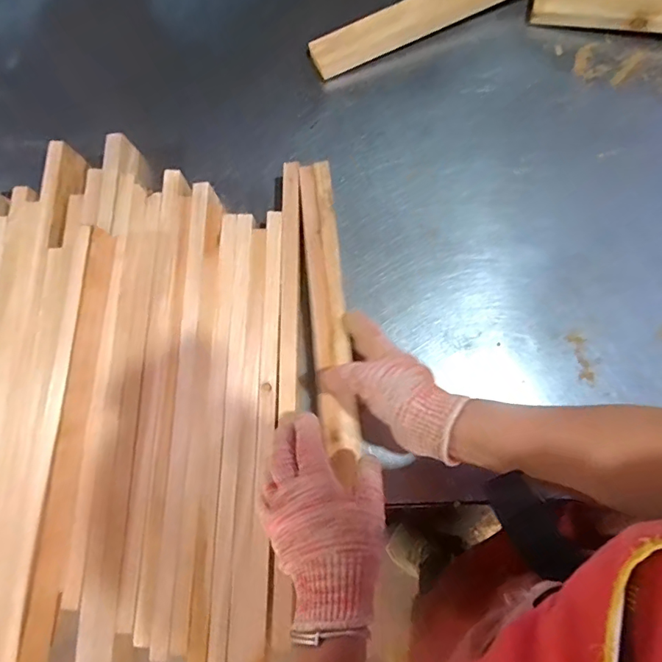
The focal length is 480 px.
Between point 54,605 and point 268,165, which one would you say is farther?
point 268,165

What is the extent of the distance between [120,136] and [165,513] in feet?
1.502

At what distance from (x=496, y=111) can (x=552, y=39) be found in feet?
0.473

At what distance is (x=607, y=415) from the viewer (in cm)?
37.2

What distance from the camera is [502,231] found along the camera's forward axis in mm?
614

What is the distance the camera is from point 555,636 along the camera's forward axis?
23.7 centimetres

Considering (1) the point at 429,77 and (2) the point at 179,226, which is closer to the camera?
(2) the point at 179,226

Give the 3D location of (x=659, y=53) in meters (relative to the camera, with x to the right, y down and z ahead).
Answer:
(0.456, -0.386, 0.670)

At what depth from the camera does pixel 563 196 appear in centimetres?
62.7

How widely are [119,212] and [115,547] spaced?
378 millimetres

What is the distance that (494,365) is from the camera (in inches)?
23.00

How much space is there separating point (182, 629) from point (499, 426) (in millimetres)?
377

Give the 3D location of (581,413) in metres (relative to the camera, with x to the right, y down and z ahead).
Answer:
(0.201, 0.066, 0.387)

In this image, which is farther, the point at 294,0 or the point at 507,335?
the point at 294,0

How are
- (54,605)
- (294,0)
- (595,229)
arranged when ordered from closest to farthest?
1. (54,605)
2. (595,229)
3. (294,0)

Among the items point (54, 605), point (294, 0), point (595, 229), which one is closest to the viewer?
point (54, 605)

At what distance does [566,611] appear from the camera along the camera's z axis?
24.4 cm

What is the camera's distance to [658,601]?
0.673 ft

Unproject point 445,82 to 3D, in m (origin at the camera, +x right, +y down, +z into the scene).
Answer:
(0.158, -0.342, 0.665)

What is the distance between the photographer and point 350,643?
0.354 m

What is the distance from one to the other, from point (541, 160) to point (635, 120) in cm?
14.6

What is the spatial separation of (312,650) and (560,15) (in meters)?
0.816

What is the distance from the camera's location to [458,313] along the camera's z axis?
1.957 ft
